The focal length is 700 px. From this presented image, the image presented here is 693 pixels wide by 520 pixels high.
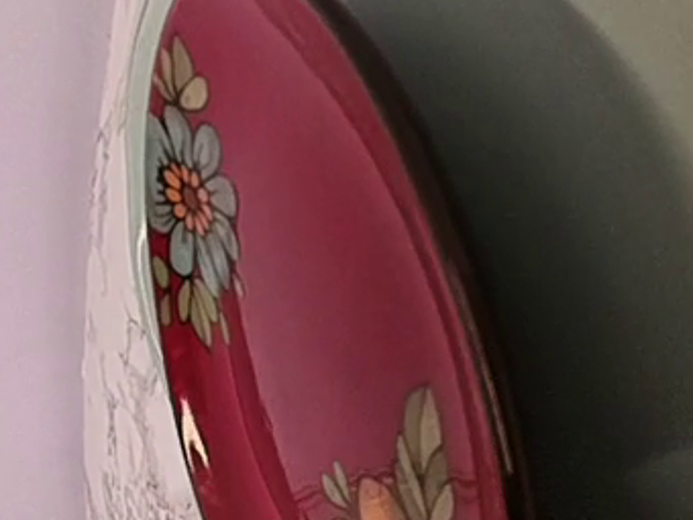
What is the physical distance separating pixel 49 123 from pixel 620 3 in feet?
1.205

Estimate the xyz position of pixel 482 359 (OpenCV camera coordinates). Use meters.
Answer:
(0.013, 0.010, 0.066)

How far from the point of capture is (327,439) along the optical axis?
133 mm

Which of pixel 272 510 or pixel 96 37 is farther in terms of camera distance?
pixel 96 37

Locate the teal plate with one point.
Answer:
(665, 229)

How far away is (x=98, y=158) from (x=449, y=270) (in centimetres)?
34.2

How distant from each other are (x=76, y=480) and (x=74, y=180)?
0.489 m

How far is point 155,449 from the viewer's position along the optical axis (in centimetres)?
39.0

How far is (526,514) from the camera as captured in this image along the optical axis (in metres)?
0.068

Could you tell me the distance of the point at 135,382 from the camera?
0.395m

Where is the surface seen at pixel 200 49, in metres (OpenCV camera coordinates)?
(-0.028, -0.039, 0.127)

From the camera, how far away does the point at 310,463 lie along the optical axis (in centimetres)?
14.1

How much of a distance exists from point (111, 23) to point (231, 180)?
0.241 m

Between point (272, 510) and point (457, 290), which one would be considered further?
point (272, 510)

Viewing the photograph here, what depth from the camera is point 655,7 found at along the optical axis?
0.207ft

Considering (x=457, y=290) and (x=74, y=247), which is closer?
(x=457, y=290)

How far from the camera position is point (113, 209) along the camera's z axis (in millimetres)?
367

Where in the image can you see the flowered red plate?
(300, 331)

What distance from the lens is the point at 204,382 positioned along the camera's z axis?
175 millimetres
